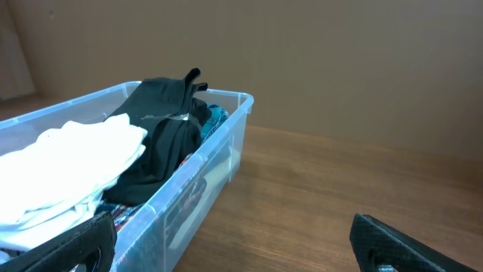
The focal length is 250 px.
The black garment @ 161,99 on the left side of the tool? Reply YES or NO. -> YES
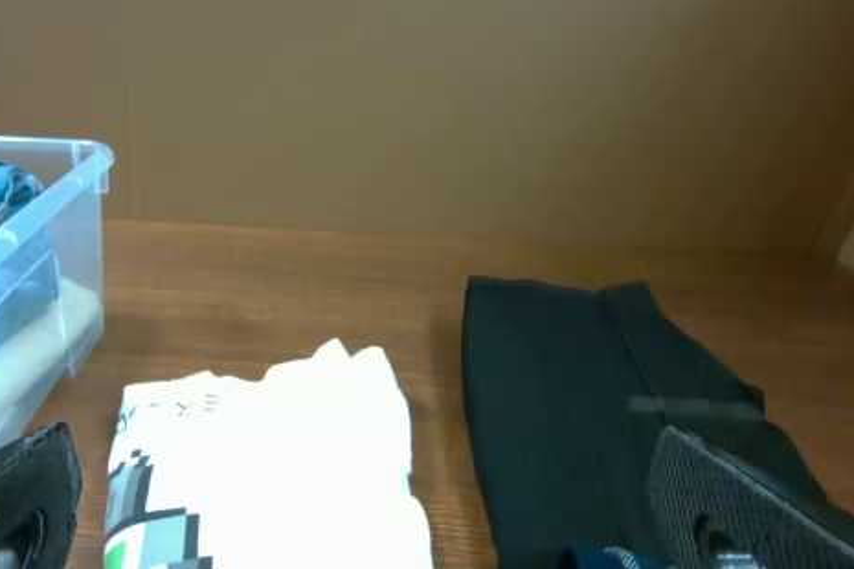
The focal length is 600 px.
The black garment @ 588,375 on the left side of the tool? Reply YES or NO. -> NO
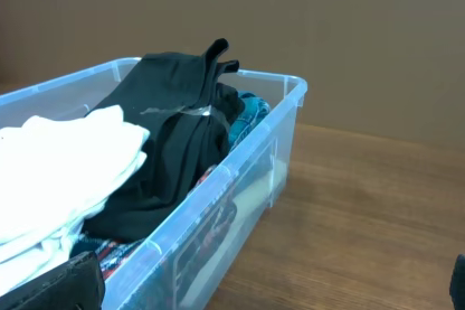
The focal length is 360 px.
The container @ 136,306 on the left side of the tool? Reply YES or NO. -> YES
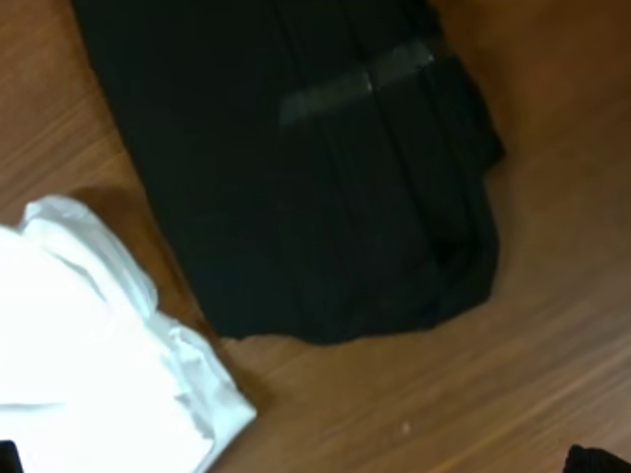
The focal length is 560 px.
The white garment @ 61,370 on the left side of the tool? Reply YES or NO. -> YES
